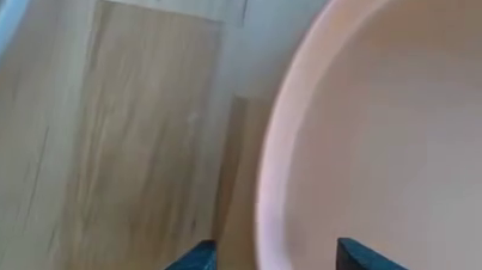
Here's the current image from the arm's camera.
Straight-line range from the fingertips to the beige plate at (441, 152): 6 cm.
